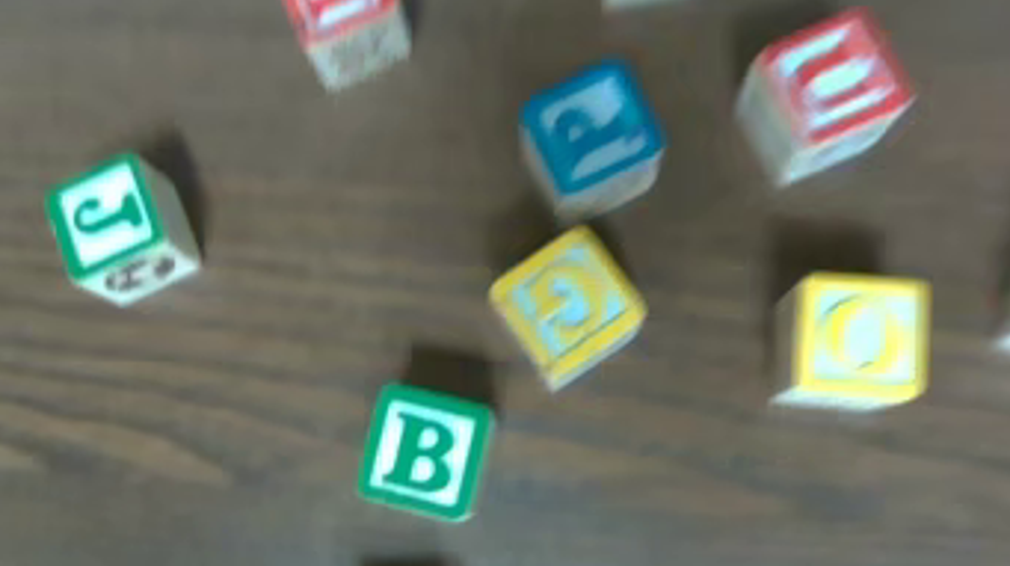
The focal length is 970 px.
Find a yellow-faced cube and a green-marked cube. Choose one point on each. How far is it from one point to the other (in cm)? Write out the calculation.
Yellow-faced cube: pixel (567, 300), depth ≈ 25.2 cm
Green-marked cube: pixel (427, 443), depth ≈ 25.0 cm
Offset across the image ≈ 5.2 cm
Depth offset = 25.2 - 25.0 = 0.2 cm
Total distance = sqrt(offset across the image^2 + depth offset^2) = sqrt(5.2^2 + 0.2^2) = 5.2 cm
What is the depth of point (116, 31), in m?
0.320
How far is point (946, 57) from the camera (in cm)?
27.9
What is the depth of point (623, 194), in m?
0.275
